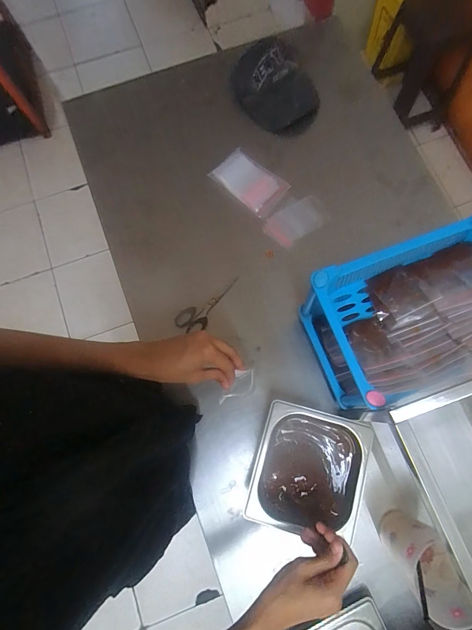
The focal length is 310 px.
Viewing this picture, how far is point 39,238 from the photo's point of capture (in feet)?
5.665

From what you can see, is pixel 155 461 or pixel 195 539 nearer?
pixel 155 461

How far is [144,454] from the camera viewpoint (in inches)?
18.29

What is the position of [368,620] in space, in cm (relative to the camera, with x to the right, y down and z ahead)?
(20.9, 47.9, 42.7)

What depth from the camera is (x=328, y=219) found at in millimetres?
660

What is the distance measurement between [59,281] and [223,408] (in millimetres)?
1408

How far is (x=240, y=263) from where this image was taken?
650 millimetres

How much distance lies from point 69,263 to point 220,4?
1615 millimetres

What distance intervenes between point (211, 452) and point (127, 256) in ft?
1.430

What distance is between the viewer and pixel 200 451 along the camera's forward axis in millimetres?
552

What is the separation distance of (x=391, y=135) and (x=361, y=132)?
0.217 feet

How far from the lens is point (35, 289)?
1641mm

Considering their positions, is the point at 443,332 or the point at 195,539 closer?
the point at 443,332

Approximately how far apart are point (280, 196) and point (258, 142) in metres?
0.145

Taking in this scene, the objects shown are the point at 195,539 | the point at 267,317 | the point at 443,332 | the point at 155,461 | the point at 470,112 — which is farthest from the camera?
the point at 470,112

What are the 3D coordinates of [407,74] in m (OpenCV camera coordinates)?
(0.786, -1.072, 1.442)

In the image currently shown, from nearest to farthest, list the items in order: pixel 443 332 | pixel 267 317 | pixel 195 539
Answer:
pixel 443 332, pixel 267 317, pixel 195 539

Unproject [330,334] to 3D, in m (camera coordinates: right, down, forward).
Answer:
(0.171, 0.037, 0.537)

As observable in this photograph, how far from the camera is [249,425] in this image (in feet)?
1.823

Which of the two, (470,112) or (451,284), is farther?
(470,112)

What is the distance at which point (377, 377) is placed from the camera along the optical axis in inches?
15.03

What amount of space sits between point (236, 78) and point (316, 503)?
83.8 centimetres

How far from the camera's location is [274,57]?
682mm
